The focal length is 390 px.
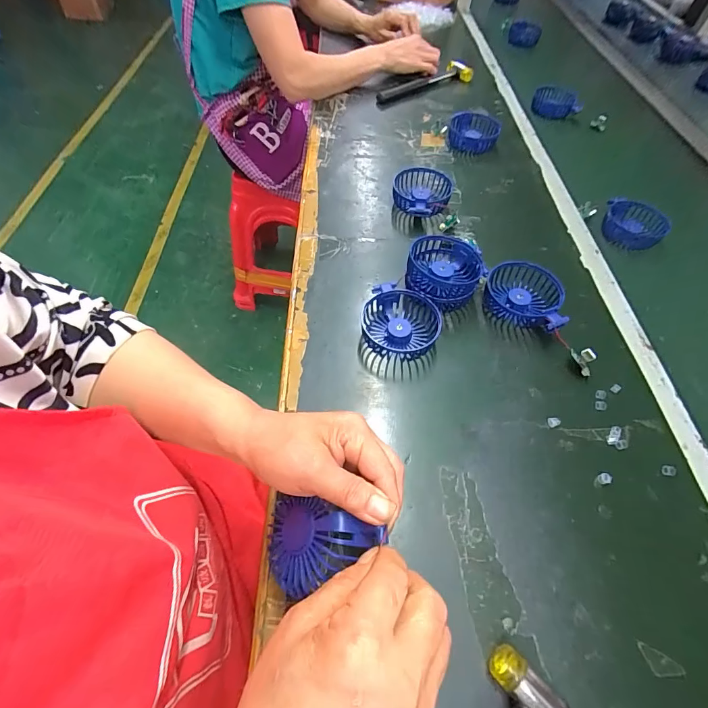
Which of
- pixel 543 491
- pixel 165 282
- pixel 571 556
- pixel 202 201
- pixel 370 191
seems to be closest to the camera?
pixel 571 556

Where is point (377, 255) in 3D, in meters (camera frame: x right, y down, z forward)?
(0.032, -0.135, 0.529)

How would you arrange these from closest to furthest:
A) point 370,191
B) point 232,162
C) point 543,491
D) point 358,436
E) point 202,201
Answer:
point 358,436 < point 543,491 < point 370,191 < point 232,162 < point 202,201

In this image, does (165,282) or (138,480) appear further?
(165,282)

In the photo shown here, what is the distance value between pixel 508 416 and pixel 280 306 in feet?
3.611

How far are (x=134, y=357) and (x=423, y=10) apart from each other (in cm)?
114.3

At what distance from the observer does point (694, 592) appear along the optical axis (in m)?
0.310

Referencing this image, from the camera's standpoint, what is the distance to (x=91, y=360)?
307 millimetres

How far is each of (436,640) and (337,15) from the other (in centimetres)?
115.6

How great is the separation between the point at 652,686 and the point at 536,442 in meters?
0.189

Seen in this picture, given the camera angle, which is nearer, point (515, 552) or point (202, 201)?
point (515, 552)

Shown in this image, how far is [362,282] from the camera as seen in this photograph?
1.634 feet

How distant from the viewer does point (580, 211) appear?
61.0cm

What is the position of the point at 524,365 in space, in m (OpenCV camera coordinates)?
(0.192, 0.013, 0.433)

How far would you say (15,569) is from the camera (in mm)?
167

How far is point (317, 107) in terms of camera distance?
751mm

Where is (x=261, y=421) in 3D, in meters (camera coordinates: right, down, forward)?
(-0.068, 0.050, 0.283)

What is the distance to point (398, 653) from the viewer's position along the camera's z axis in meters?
0.179

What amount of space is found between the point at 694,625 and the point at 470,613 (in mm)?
172

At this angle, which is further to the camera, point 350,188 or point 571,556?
point 350,188

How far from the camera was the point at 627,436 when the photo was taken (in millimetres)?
382

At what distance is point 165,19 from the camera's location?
2.069 metres

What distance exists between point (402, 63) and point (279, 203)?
429mm
